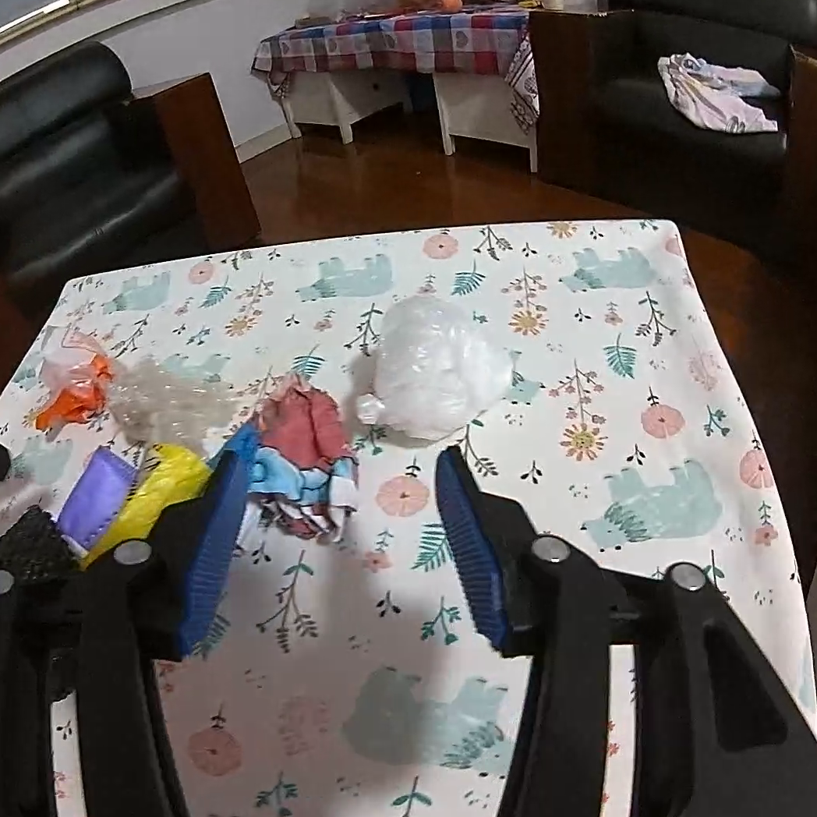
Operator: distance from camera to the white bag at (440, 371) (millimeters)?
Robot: 199 mm
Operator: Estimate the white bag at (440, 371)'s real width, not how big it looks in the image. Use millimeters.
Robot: 59 mm
